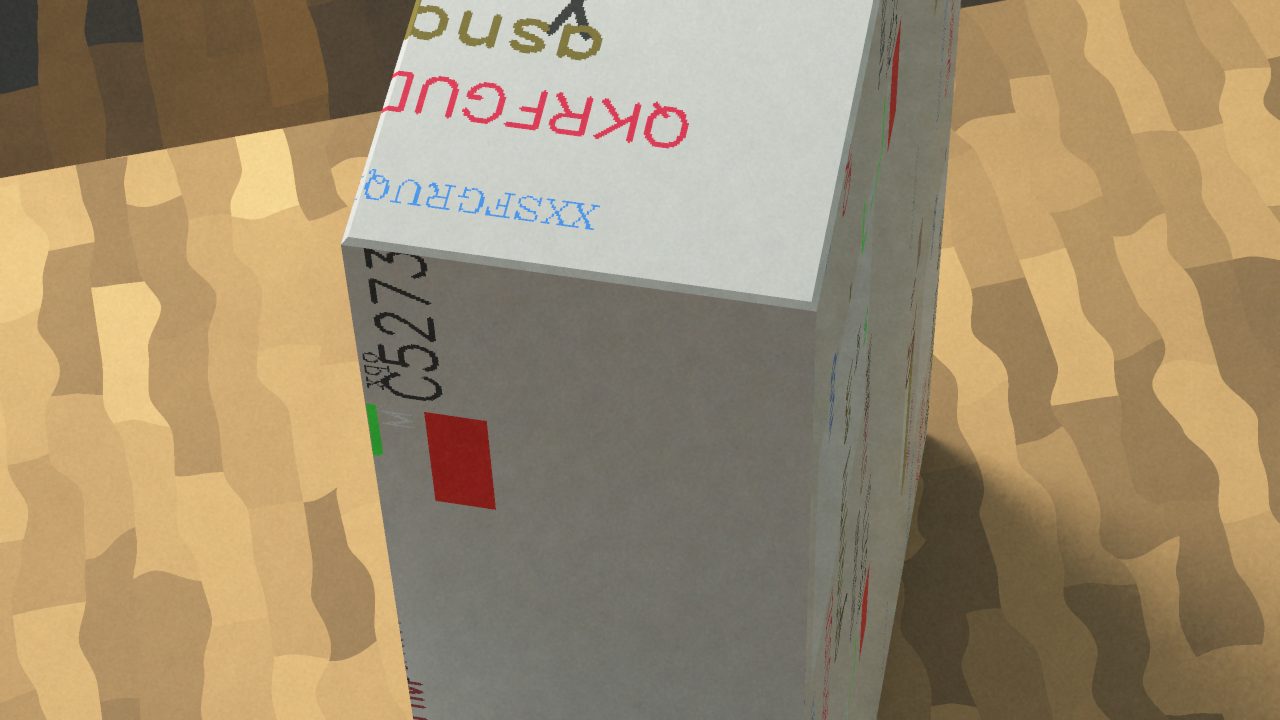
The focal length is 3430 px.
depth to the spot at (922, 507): 76.2 centimetres
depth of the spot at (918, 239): 62.9 centimetres
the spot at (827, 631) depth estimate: 53.2 centimetres
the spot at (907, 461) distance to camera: 70.5 centimetres
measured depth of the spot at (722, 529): 47.0 centimetres
